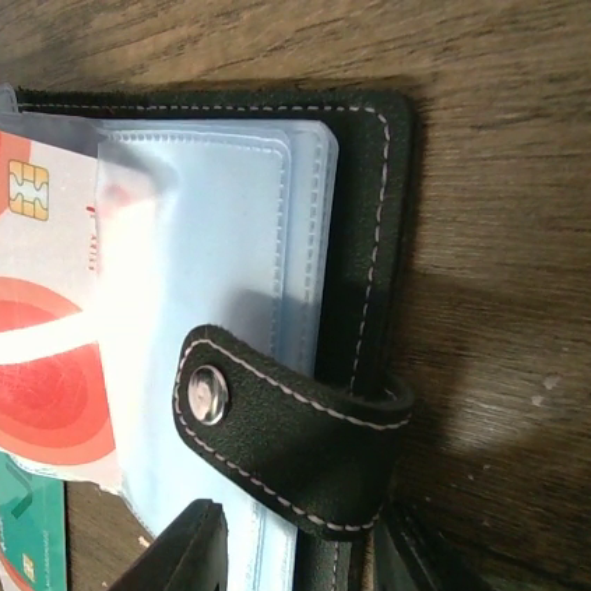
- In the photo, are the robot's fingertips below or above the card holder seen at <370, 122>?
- below
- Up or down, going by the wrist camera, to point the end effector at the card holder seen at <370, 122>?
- up
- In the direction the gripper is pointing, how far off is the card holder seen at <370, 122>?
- 1.3 cm
